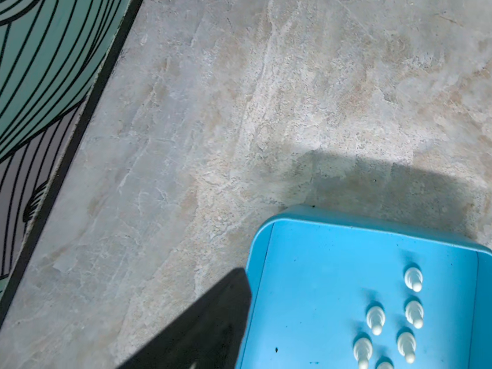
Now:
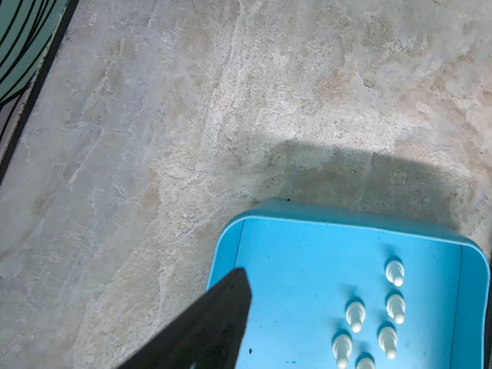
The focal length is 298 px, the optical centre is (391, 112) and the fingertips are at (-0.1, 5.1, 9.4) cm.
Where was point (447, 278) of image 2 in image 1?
[464, 286]
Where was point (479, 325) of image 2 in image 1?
out of view
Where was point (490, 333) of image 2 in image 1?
out of view
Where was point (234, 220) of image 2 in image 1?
[265, 224]
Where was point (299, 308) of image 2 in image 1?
[322, 310]
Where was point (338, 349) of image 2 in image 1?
[359, 351]
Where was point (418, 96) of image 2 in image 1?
[435, 109]
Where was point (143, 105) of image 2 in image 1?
[185, 116]
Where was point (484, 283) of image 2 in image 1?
out of view
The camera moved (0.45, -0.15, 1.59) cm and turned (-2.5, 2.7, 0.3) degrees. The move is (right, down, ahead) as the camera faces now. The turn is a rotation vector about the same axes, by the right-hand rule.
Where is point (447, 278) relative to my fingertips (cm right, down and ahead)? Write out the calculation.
Same point in image 1: (464, 286)
Lens distortion: small, but non-square pixels can throw off triangulation
Depth ~ 25.6 cm
Right of the camera ~ 4.8 cm
Down from the camera ~ 13.4 cm
Offset = (right, down, depth) - fingertips = (4.8, 13.4, 25.6) - (-0.1, 5.1, 9.4) = (4.9, 8.3, 16.2) cm
If I closed now, would that point be between the fingertips? no
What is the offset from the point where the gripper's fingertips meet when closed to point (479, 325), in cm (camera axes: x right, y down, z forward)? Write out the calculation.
Same point in image 1: out of view, so can't triangulate
Depth ~ 20.5 cm
Right of the camera ~ 6.1 cm
Down from the camera ~ 13.7 cm
Offset = (right, down, depth) - fingertips = (6.1, 13.7, 20.5) - (-0.1, 5.1, 9.4) = (6.2, 8.6, 11.1) cm
If I closed now, would that point be between the fingertips? no
